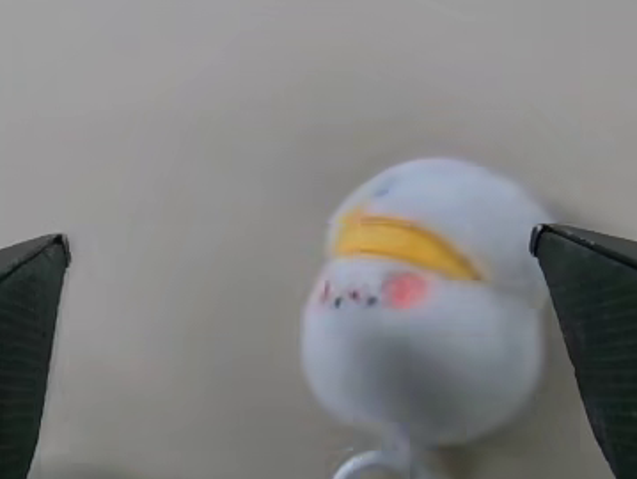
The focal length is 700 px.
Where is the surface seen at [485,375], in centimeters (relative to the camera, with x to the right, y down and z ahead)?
(3.4, 2.8, 15.3)

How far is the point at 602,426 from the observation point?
9.4 cm

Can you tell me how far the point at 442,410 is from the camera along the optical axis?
15.5cm

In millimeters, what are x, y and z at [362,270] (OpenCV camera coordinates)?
(10, 7, 163)

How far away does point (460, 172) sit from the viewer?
7.14 inches

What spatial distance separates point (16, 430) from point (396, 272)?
98 millimetres

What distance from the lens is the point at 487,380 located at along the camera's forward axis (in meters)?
0.153

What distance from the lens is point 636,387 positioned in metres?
0.086

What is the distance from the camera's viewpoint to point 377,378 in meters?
0.158

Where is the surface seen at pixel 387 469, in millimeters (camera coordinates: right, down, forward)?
(16, 54, 172)

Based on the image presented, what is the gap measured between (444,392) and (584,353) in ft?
0.193

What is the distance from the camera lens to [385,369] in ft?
0.515

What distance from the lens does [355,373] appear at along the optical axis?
16.0 centimetres

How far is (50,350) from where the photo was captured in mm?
93
